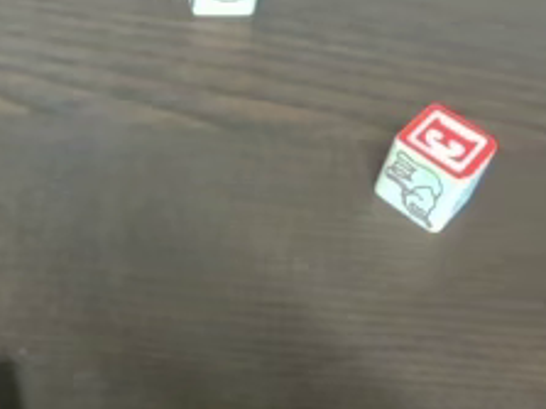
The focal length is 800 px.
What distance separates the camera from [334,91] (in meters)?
0.348

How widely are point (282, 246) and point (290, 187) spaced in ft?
0.095

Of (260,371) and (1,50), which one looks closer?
(260,371)

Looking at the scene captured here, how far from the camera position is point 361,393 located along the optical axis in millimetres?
256

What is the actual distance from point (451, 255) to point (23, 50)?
7.62 inches

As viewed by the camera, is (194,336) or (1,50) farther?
(1,50)

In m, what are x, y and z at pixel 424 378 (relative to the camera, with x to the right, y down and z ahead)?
(0.049, 0.056, 0.264)

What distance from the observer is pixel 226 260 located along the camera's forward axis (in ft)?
0.917

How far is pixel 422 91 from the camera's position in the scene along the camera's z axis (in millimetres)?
359

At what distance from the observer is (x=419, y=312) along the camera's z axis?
28.1 cm

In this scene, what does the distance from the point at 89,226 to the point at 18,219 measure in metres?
0.025

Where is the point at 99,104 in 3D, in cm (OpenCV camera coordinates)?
(-7.1, -4.1, 31.7)

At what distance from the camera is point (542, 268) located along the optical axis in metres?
0.305

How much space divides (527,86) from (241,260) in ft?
0.584

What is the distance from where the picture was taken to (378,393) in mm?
258

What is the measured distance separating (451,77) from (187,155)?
0.137 metres

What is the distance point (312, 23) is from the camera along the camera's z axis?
37.8 cm

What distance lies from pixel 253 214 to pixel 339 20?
0.134 meters

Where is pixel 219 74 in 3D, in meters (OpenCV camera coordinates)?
(-0.024, -0.056, 0.341)

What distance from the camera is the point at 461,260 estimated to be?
11.81 inches
